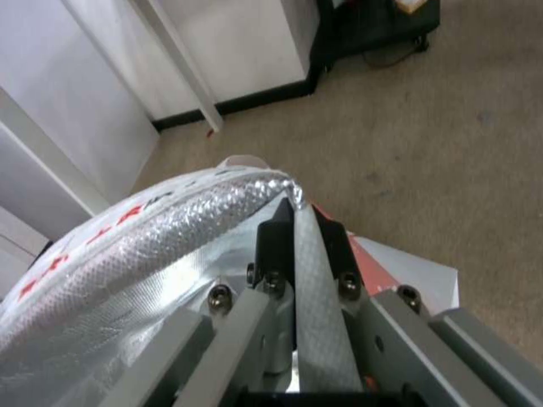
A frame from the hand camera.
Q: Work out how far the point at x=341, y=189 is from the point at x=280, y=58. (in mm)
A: 452 mm.
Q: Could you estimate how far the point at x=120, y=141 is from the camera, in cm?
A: 130.2 cm.
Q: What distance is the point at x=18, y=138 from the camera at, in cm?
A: 64.6 cm.
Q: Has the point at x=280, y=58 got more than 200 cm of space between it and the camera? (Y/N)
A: N.
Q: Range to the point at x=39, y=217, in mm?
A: 1097 mm.
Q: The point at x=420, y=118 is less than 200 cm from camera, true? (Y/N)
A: Y.
